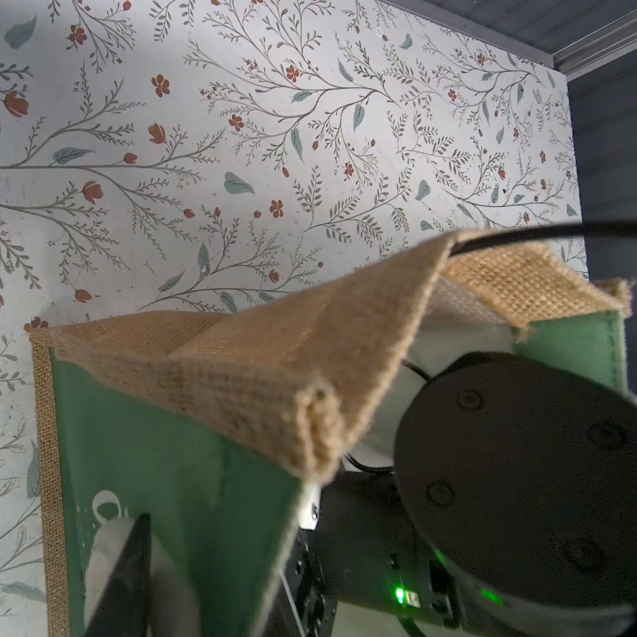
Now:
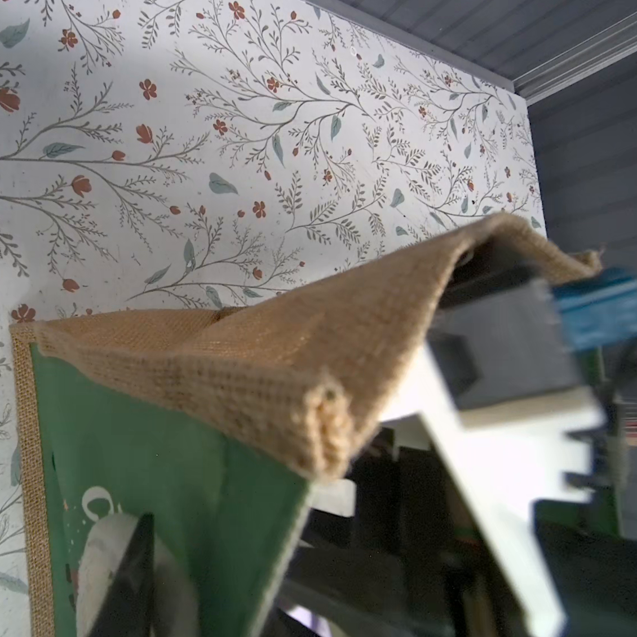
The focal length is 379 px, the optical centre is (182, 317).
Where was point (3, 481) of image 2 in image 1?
[19, 494]
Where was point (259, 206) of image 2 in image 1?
[276, 205]
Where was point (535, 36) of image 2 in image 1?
[580, 6]
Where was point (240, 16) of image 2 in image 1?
[258, 0]
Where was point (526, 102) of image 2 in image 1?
[566, 78]
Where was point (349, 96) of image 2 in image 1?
[373, 82]
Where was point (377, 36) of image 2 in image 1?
[405, 14]
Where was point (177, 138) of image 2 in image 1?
[191, 136]
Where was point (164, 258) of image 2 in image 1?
[178, 264]
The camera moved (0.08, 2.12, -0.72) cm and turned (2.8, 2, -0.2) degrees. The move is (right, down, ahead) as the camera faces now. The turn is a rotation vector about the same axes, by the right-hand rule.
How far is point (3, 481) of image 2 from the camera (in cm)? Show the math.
Same point in image 1: (19, 494)
Lens distortion: small, but non-square pixels can throw off triangulation
Depth by eye ≈ 25.3 cm
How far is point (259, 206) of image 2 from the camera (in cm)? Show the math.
Same point in image 1: (276, 205)
Lens distortion: small, but non-square pixels can throw off triangulation
Depth by eye ≈ 37.0 cm
